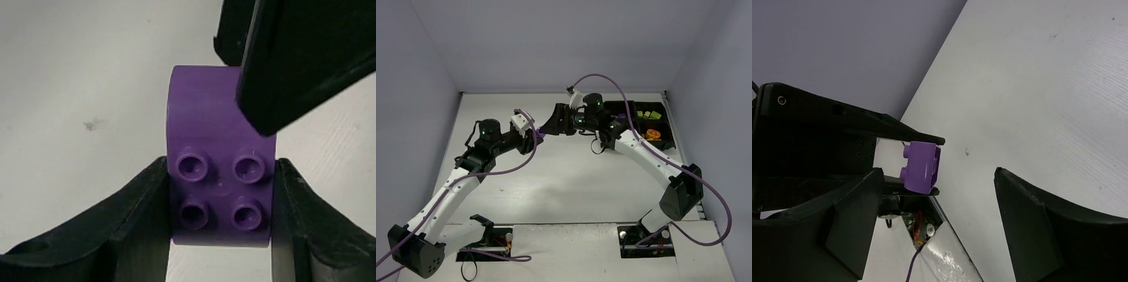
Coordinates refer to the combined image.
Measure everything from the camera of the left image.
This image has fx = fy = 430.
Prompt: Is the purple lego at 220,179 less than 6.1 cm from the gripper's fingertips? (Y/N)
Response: Y

